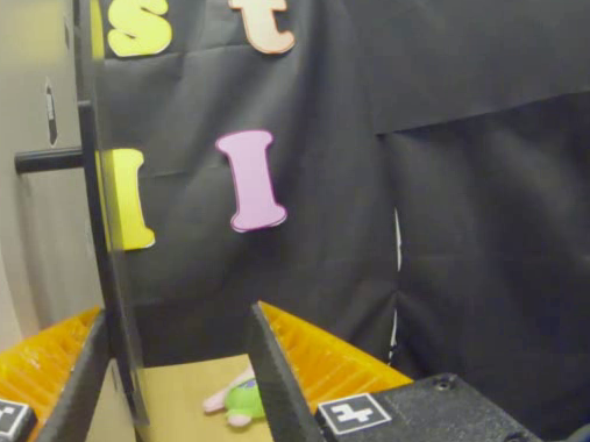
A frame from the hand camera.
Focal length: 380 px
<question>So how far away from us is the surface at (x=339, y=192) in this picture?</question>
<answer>Approximately 1110 mm</answer>
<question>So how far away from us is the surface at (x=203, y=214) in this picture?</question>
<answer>Approximately 987 mm</answer>
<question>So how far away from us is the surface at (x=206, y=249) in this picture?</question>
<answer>Approximately 992 mm</answer>
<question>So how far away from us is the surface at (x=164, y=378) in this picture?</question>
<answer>Approximately 828 mm</answer>
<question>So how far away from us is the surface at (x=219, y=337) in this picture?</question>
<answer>Approximately 1019 mm</answer>
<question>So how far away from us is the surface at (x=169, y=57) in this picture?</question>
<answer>Approximately 950 mm</answer>
